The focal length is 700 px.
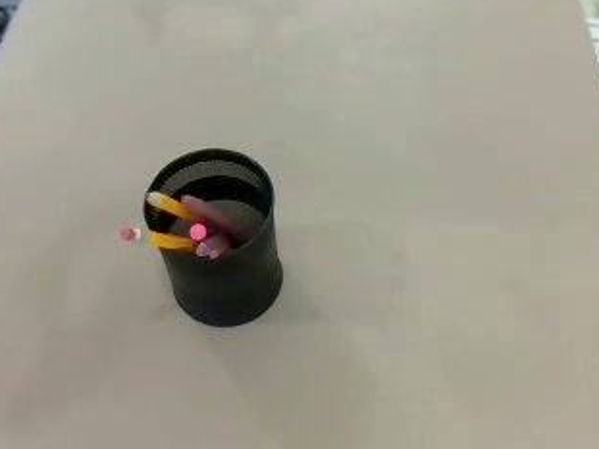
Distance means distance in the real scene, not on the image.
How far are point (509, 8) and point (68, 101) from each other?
445mm

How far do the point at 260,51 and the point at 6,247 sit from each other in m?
0.293

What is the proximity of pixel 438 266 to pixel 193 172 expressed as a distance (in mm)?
194

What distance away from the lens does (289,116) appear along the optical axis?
1.970 ft

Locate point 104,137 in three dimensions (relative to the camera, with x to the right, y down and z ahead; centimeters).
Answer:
(-17.0, -7.9, 59.8)

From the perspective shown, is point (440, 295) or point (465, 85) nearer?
point (440, 295)

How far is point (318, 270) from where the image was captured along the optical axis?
1.700 ft

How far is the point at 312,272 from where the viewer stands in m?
0.517

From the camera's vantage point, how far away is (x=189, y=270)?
43.6 centimetres

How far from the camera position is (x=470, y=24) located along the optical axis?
66.3 centimetres

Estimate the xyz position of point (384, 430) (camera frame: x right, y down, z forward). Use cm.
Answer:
(5.8, 13.6, 45.0)

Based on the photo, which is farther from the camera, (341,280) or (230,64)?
(230,64)

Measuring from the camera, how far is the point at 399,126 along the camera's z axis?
1.943 feet

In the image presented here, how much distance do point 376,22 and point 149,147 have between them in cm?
25.4

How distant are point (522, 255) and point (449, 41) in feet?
0.780

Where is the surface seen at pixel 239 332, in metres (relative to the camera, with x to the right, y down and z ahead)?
(-0.042, 0.077, 0.492)

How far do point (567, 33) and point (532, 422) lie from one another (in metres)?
0.404

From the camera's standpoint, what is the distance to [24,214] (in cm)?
55.6

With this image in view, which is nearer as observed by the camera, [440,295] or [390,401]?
[390,401]

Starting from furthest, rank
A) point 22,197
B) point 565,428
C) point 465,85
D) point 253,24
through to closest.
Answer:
point 253,24, point 465,85, point 22,197, point 565,428

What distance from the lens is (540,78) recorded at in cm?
62.2

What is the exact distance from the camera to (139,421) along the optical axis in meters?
0.458

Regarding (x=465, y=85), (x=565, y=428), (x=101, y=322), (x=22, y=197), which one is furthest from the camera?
(x=465, y=85)
